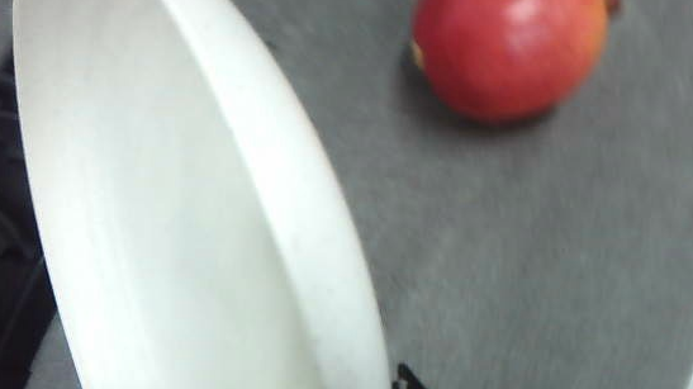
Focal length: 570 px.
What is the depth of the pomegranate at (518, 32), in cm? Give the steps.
True span ≈ 8.3 cm
Edges: (413, 32), (606, 32)
Span in the image = 606 − 413 = 193 px
Distance from the camera = focal length × true span / span in the image = 570 × 8.3 / 193 = 24.5 cm
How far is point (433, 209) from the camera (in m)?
0.282
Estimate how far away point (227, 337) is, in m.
0.185
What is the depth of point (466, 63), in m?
0.250
